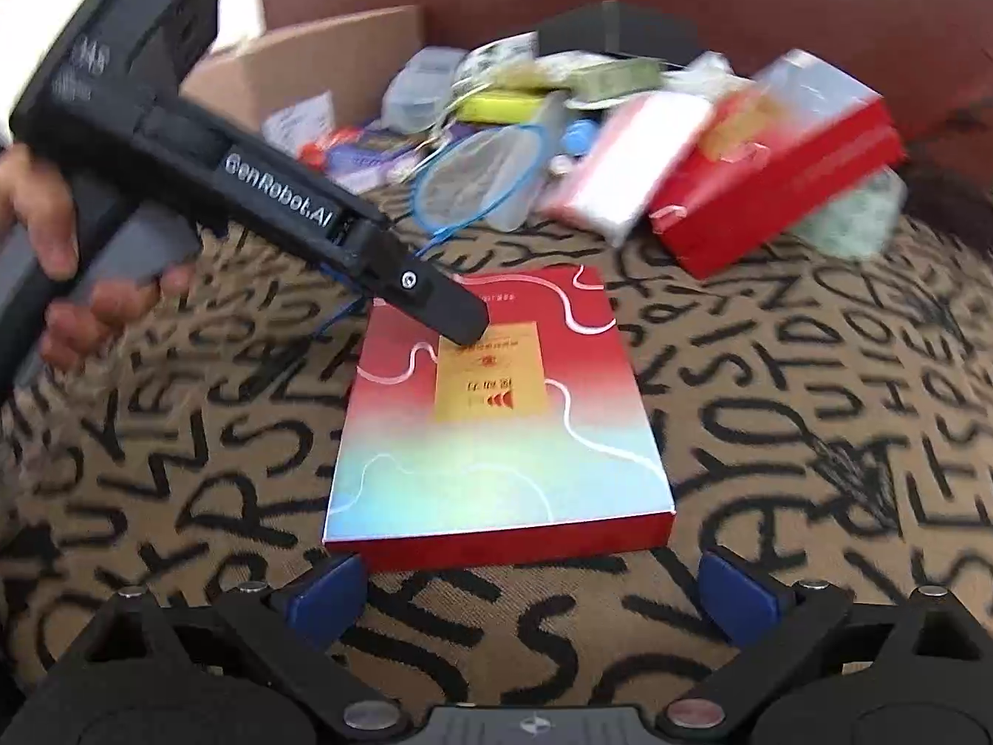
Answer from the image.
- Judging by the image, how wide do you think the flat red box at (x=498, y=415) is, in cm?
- Probably around 9 centimetres.
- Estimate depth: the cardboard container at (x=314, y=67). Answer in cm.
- It's roughly 36 centimetres from the lens.
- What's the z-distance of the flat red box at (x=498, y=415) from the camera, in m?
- Close to 0.16 metres.
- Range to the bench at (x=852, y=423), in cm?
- The depth is 20 centimetres.
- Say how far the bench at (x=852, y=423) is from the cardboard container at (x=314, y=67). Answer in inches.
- I'd say 18 inches.
